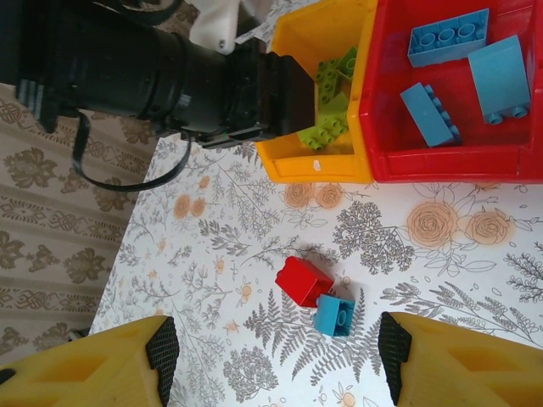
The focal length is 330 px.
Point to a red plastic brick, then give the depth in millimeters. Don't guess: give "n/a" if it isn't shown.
[303, 281], 306 millimeters
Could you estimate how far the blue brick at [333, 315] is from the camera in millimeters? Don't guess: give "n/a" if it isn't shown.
The blue brick at [333, 315] lies at roughly 278 millimeters from the camera.
